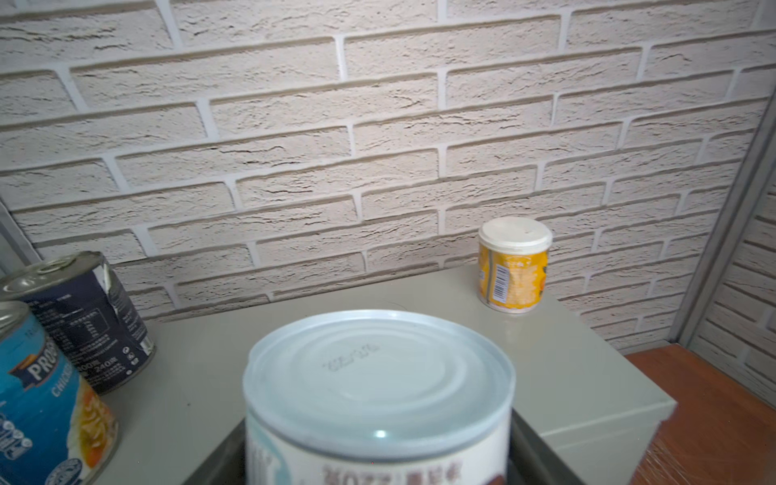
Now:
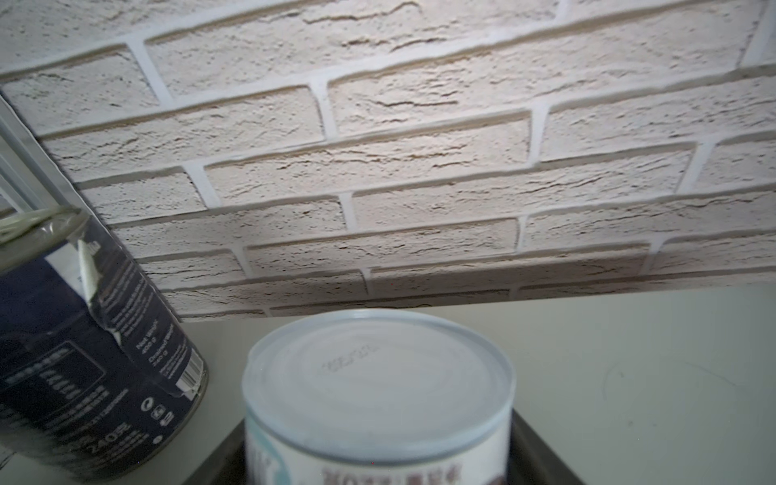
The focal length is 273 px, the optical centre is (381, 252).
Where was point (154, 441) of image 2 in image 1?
[127, 373]
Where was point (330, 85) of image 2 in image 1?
[237, 182]
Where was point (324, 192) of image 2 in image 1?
[236, 242]
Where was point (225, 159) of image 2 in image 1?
[164, 223]
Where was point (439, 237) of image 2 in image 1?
[317, 266]
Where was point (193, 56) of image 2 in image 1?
[149, 166]
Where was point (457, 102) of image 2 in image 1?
[312, 191]
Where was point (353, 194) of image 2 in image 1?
[256, 242]
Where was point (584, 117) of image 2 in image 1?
[379, 198]
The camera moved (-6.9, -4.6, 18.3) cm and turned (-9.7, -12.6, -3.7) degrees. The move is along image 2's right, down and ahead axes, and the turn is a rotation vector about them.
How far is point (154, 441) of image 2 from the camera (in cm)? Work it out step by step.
Match in image 1: (127, 373)
Lens distortion: small, but non-square pixels can throw off triangulation
Depth ≈ 13.9 cm
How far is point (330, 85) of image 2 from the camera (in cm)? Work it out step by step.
Match in image 1: (237, 182)
Lens distortion: small, but non-square pixels can throw off triangulation
Depth ≈ 22.3 cm
